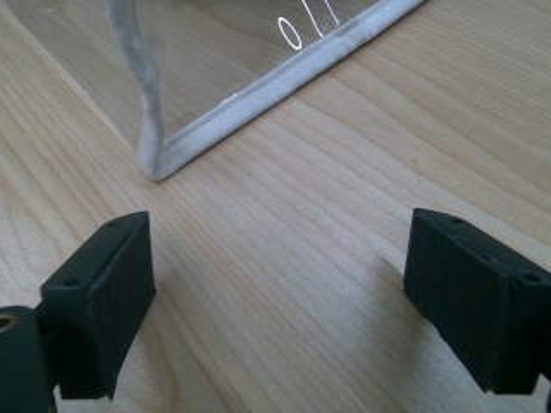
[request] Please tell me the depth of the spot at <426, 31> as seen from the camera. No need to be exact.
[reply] 169 mm
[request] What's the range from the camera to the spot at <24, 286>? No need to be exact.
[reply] 100 mm
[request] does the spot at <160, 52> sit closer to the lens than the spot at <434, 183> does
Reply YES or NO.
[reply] NO
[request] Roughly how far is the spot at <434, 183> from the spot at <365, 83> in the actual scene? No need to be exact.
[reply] 49 mm
